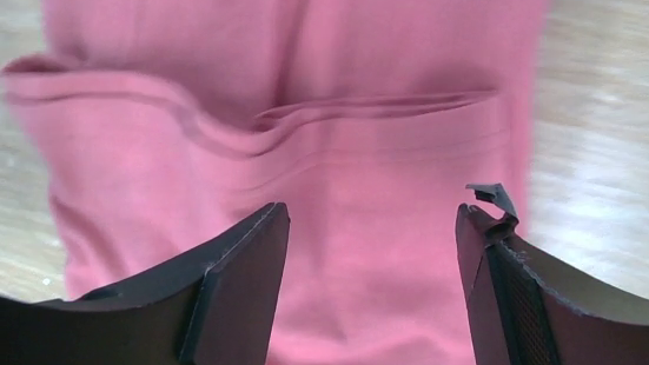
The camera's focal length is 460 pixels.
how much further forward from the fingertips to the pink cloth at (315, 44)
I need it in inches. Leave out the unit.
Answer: 3.6
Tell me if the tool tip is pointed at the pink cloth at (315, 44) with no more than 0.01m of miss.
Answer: no
